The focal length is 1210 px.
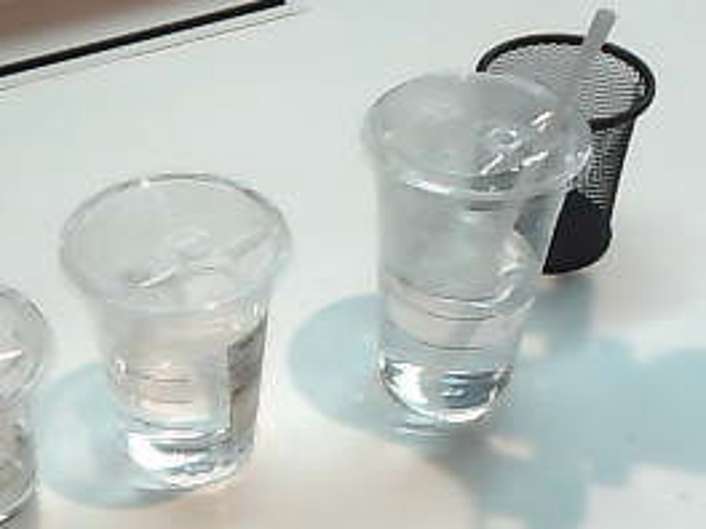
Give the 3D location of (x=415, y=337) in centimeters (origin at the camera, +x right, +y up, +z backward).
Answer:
(2.9, -3.4, -56.7)

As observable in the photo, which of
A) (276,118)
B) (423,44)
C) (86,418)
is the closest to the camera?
(86,418)

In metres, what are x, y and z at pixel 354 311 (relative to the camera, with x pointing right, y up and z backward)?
(0.001, -0.025, -0.663)

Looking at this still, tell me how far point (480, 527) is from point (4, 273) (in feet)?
1.007

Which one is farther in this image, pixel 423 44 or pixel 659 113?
pixel 423 44

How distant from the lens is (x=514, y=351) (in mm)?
600

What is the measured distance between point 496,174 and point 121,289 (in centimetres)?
15.9

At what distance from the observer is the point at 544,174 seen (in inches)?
20.19

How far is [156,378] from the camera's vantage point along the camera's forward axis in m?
0.508

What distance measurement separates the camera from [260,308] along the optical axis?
0.506m

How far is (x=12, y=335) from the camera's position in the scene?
1.576 feet

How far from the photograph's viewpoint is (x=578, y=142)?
0.528 m

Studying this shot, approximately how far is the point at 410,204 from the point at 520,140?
0.055m

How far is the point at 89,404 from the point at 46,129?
259 millimetres

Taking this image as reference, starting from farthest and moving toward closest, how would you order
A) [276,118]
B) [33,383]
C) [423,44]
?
[423,44]
[276,118]
[33,383]

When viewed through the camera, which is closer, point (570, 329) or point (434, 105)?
point (434, 105)

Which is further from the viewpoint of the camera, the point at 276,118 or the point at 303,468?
the point at 276,118

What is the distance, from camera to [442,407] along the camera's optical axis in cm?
59.6

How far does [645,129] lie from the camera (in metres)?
0.812

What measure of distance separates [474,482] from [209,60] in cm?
41.8

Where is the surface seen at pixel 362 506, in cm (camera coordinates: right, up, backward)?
(0.5, -11.2, -55.5)

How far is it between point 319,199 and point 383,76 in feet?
0.500

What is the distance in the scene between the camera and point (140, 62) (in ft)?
2.830
